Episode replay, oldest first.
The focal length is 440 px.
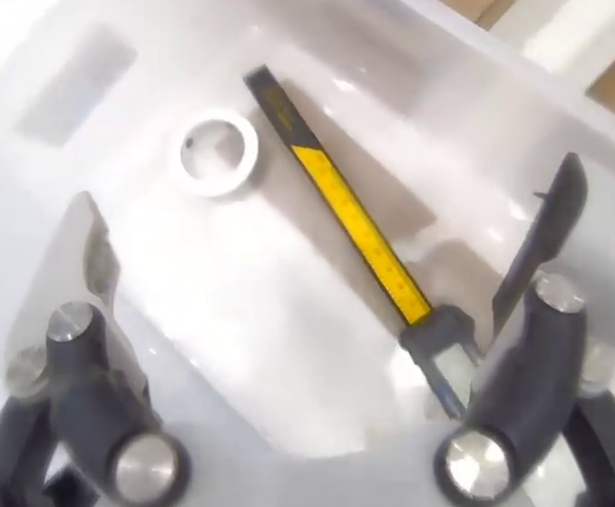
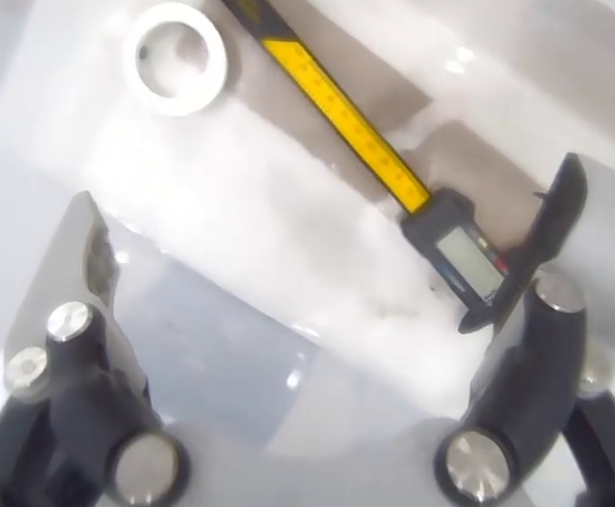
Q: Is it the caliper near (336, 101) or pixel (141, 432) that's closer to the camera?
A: pixel (141, 432)
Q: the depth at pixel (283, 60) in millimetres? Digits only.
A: 196
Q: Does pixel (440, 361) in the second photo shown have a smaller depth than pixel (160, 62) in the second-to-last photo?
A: Nope
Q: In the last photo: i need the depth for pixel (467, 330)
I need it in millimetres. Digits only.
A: 238
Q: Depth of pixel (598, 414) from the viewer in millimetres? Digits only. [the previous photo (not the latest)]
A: 83
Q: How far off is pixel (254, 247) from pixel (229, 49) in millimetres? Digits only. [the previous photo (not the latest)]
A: 119
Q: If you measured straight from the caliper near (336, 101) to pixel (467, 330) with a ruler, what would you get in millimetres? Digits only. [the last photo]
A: 138
